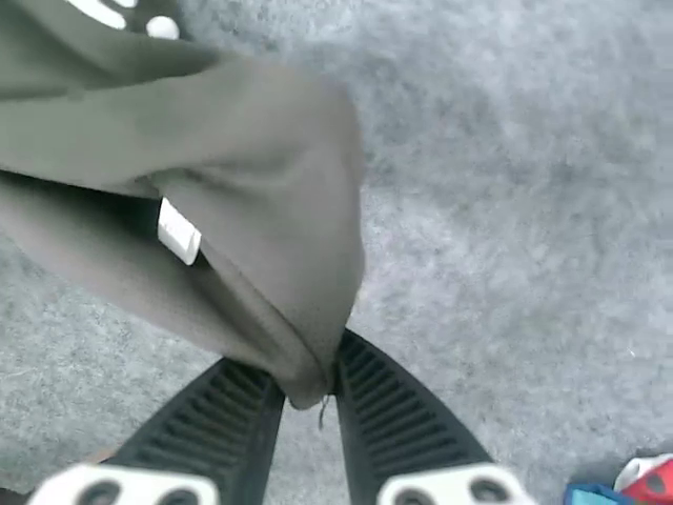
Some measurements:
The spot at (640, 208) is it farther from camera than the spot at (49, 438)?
No.
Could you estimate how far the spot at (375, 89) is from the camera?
193mm.
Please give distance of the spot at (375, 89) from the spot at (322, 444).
184mm.
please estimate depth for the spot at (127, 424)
251mm.
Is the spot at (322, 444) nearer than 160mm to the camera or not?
No.
